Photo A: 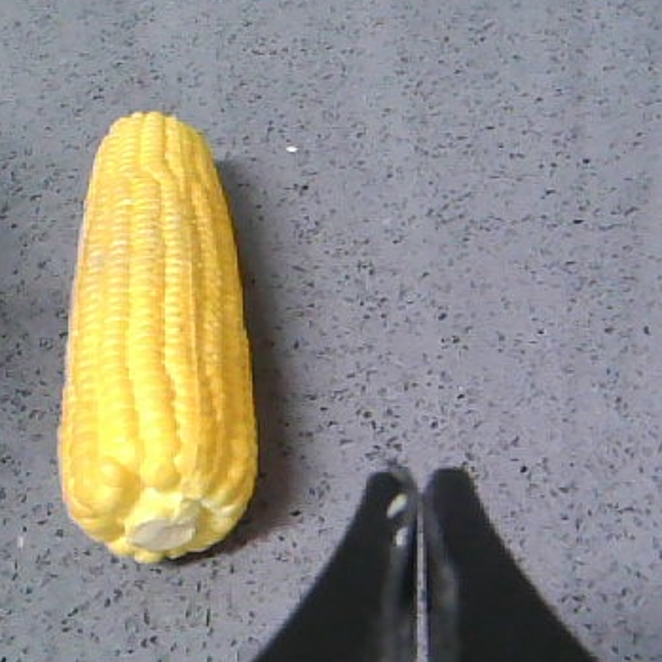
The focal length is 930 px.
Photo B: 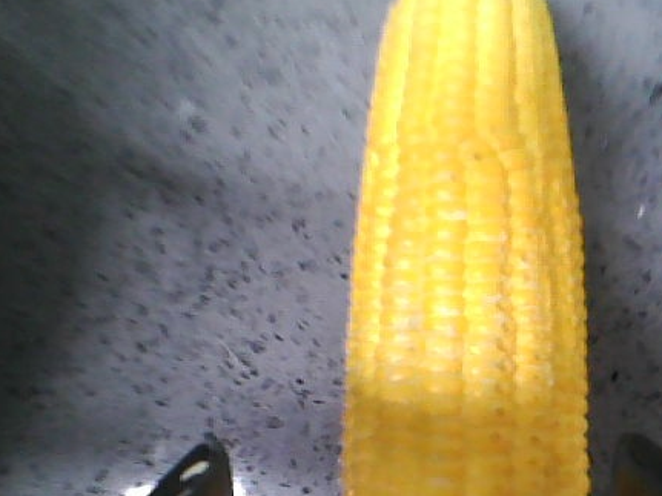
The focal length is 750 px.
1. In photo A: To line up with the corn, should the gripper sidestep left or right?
left
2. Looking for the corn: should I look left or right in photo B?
right
